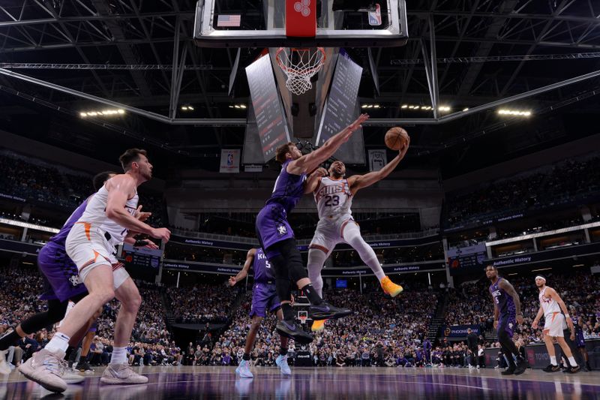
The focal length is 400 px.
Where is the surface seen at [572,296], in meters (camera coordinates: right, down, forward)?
(16.34, 5.75, 24.09)

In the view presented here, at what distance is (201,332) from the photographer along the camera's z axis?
29.0 meters

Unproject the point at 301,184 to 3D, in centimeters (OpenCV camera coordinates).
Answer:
(2, -17, 446)

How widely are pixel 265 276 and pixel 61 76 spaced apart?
2370 cm

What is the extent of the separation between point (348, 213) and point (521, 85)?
26.6 meters

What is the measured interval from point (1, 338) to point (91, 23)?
63.6 ft

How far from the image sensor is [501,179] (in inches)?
1332

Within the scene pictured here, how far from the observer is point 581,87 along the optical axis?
24.5m

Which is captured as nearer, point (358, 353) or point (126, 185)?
point (126, 185)

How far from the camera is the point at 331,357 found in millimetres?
17938

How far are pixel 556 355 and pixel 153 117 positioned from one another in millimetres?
14303

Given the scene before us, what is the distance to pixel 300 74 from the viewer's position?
34.2 ft

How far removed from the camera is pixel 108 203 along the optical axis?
129 inches

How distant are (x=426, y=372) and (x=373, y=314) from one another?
825 inches

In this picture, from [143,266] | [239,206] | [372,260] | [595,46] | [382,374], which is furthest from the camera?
[239,206]

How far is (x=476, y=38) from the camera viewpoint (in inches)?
779

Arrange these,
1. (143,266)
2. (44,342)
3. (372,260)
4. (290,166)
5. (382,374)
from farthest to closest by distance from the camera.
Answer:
(143,266) > (44,342) > (382,374) > (372,260) > (290,166)

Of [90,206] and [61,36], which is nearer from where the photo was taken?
[90,206]

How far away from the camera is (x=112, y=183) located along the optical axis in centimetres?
348

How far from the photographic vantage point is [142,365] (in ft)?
49.1

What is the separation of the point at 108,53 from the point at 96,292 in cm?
2384

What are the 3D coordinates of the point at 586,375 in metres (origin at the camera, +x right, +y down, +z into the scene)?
(4.90, 3.00, 6.88)

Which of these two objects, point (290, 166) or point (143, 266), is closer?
point (290, 166)
